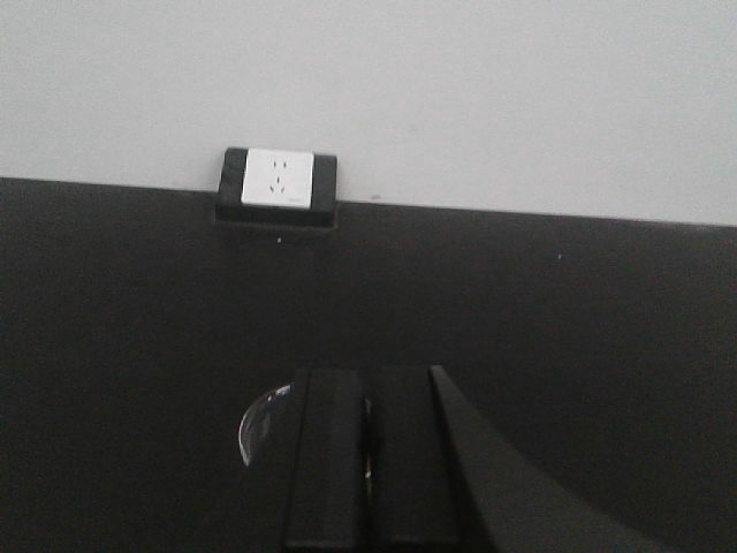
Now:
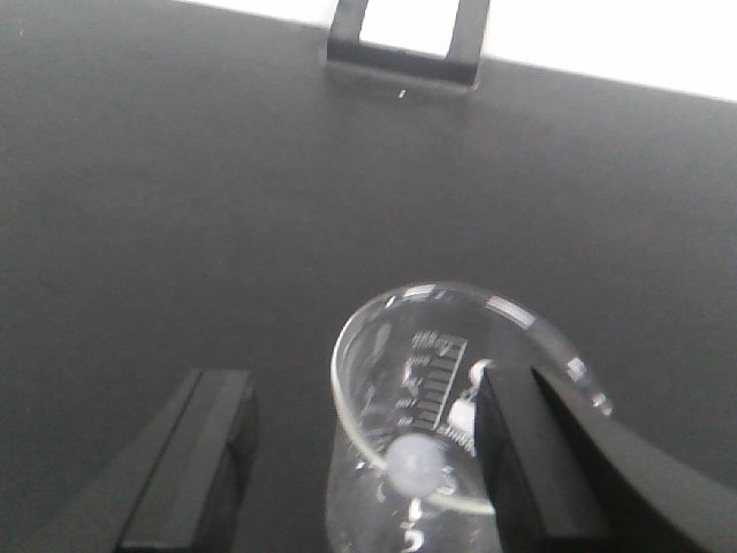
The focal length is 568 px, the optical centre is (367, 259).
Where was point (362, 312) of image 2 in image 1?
[254, 406]
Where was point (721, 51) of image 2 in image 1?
[505, 180]
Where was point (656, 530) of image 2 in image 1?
on the gripper
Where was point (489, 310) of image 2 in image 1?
hidden
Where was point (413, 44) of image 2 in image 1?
[283, 202]
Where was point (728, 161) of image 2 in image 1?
[518, 260]
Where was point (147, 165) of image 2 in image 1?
[84, 329]
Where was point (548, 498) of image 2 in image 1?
on the gripper
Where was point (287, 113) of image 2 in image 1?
[190, 269]
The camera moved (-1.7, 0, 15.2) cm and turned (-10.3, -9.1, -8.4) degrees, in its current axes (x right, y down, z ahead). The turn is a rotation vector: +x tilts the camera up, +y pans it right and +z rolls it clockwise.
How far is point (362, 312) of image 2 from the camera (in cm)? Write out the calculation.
In image 1: (254, 406)
Lens distortion: small
With the camera's turn undone = (254, 406) rotated by (10.3, 9.1, 8.4) degrees = (335, 288)
Parallax in x = 335 − 362 = -27 px
Pixels from centre = 335 − 367 = -32 px
Depth = (focal length × move right − pixels from centre × move ahead) ÷ parallax = (568 × (-1.7) − (-32) × 15.2) ÷ (-27) = (-965.6 − (-486.4)) ÷ (-27) = -479.2 ÷ (-27) = 17.7 cm
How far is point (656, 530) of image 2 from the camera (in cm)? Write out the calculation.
In image 1: it moves with the camera, so can't triangulate
Estimated depth ≈ 6.4 cm
